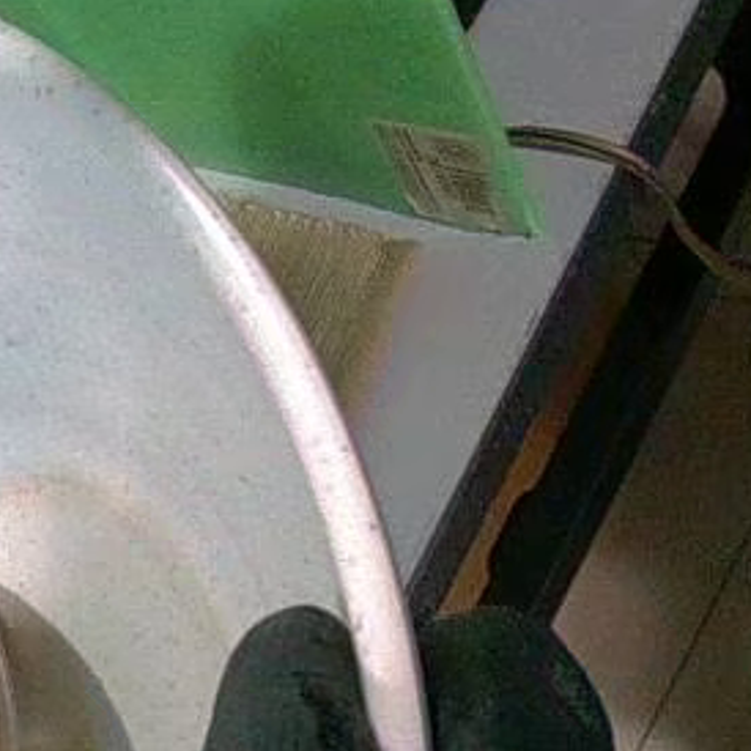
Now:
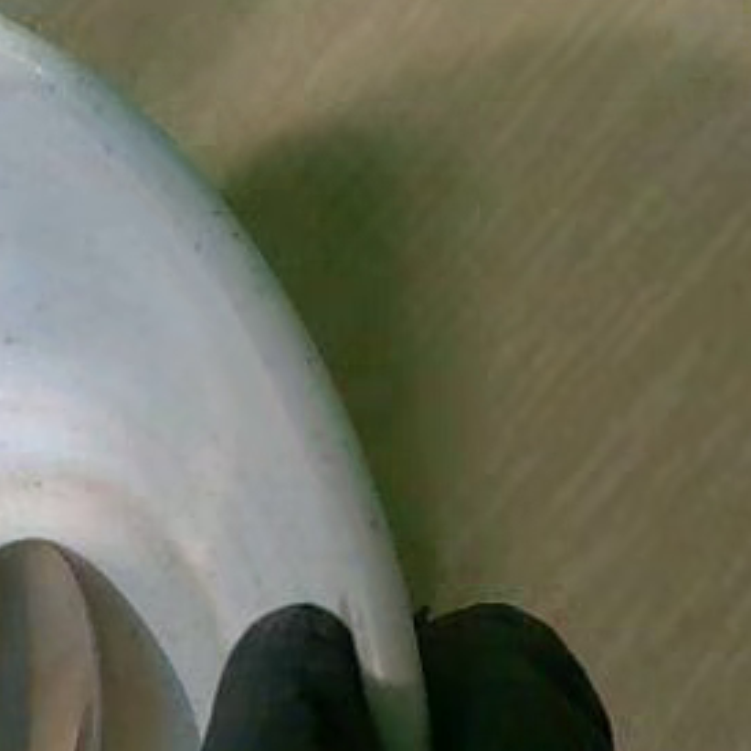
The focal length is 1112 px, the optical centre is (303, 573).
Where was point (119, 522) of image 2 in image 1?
moved
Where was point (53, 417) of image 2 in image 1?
moved
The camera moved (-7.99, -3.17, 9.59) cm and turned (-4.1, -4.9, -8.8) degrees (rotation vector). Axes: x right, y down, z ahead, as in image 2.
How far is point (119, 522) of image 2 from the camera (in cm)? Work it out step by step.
Match in image 1: it moved, so can't triangulate
Estimated depth ≈ 14.1 cm
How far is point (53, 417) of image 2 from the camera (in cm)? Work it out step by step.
Match in image 1: it moved, so can't triangulate
Estimated depth ≈ 14.3 cm
